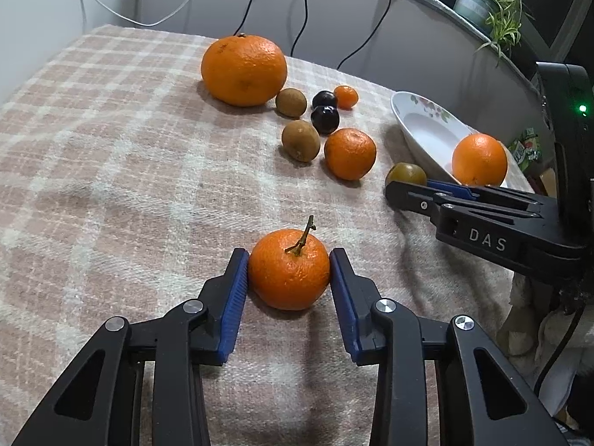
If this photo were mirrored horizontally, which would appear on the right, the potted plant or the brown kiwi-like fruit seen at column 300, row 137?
The brown kiwi-like fruit
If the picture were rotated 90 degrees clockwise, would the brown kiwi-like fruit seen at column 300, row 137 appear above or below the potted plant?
Above
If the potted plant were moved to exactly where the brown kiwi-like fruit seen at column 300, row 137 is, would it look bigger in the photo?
Yes
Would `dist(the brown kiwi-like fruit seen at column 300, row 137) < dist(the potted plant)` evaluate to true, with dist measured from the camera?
Yes
